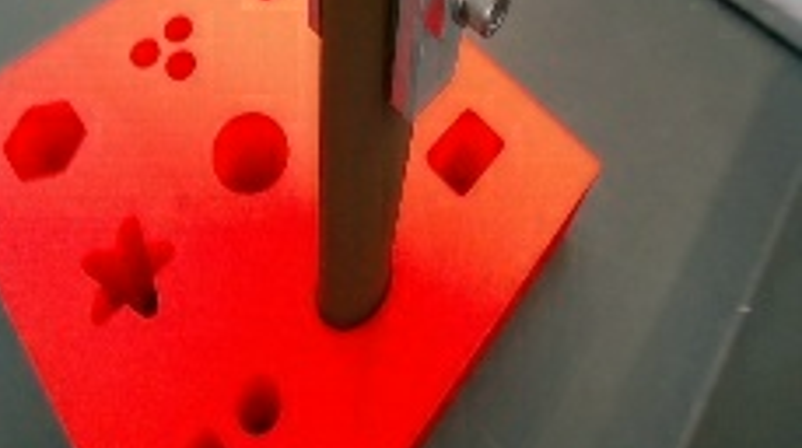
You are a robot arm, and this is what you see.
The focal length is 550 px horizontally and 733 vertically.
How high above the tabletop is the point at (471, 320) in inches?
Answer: 1.9
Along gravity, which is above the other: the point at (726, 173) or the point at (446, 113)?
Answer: point at (446, 113)
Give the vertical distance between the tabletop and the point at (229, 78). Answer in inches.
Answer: 2.0
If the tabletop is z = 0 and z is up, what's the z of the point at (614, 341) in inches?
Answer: 0.0
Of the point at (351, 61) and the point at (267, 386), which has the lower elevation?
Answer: point at (267, 386)
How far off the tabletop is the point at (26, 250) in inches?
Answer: 1.9
